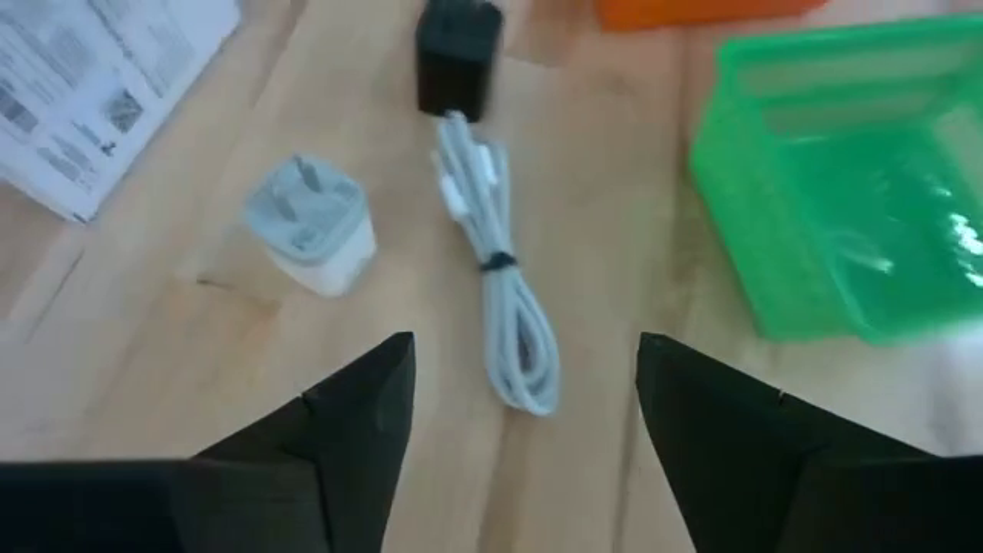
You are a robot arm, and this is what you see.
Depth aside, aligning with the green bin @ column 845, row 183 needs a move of 15 cm right and 2 cm up.
